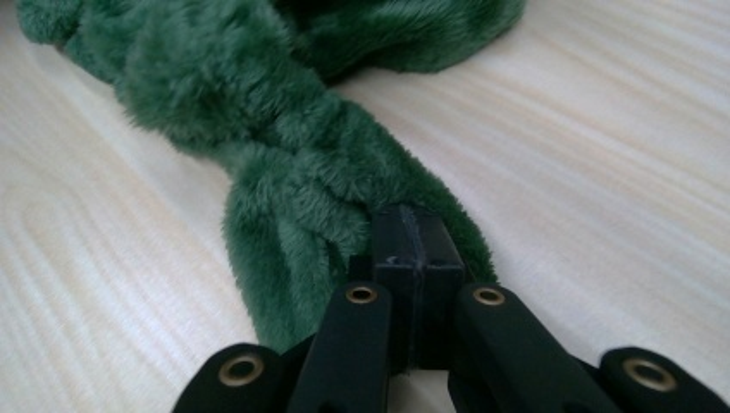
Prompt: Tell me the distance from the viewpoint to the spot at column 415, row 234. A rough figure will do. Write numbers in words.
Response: Eighty-four millimetres.

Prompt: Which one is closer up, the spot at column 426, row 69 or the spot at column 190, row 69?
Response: The spot at column 190, row 69.

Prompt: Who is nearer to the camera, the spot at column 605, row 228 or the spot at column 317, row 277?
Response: The spot at column 317, row 277.

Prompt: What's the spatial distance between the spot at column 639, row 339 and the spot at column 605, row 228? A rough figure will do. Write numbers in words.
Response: Thirty-three millimetres.

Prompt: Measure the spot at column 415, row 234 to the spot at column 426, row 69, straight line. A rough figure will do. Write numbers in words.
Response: Eighty-seven millimetres.

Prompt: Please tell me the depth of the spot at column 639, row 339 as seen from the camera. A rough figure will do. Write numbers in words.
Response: One hundred one millimetres.

